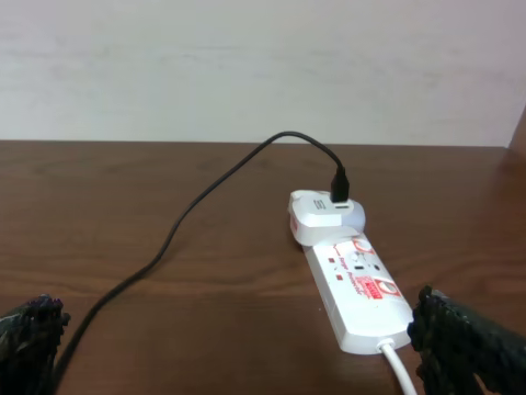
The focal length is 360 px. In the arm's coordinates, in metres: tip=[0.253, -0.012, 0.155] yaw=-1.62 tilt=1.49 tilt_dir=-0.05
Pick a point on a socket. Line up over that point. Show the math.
Socket: at (353, 281)
Going straight down, the gripper lands: below the picture
Offset right in the picture ≈ 0.110 m
Offset up in the picture ≈ 0.166 m
Picture right, in the arm's axes = (cos(yaw), sin(yaw)) = (cos(-1.62), sin(-1.62)) = (-0.049, -0.999)
Picture up, in the arm's axes = (-sin(yaw), cos(yaw)) = (0.999, -0.049)
Move = offset right · picture right + offset up · picture up = 0.110 · (-0.049, -0.999) + 0.166 · (0.999, -0.049) = (0.160, -0.118) m
Goal = tip + move = (0.253, -0.012) + (0.160, -0.118) = (0.413, -0.130) m
Length of the move = √(0.160² + (-0.118)²) = 0.199 m
Lined up to begin with (within 0.02 m)? 0.199 ≥ 0.02, so no
